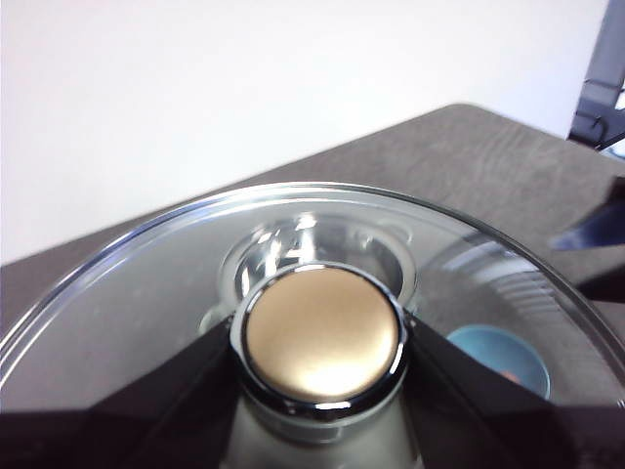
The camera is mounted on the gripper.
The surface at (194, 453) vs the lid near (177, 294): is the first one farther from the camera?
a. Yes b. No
b. No

